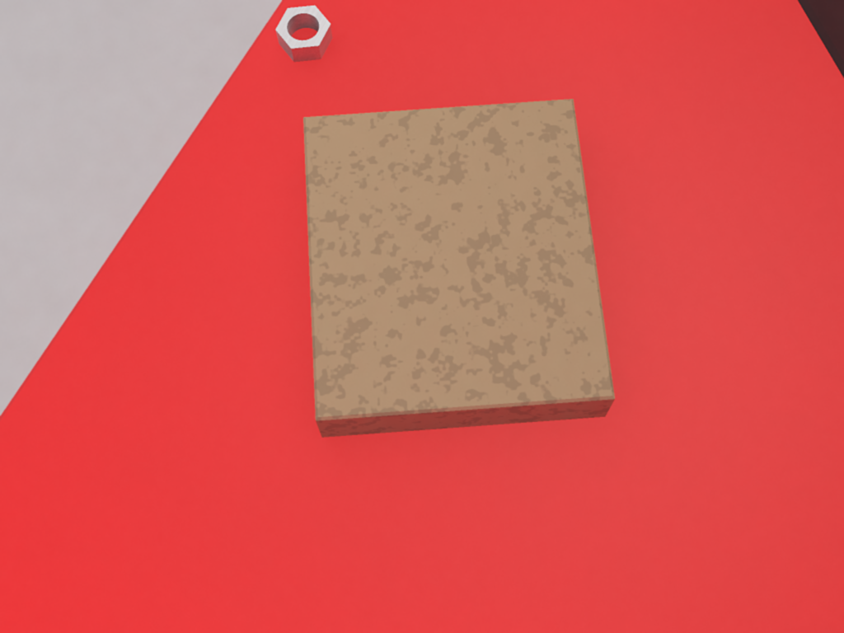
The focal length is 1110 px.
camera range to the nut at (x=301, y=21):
0.380 m
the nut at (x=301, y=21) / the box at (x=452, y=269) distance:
0.113 m
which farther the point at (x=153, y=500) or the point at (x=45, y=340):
the point at (x=45, y=340)
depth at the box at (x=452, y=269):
0.329 m
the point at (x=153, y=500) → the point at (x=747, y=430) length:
0.177 m
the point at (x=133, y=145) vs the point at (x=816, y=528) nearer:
the point at (x=816, y=528)
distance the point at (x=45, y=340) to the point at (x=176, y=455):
1.059 m
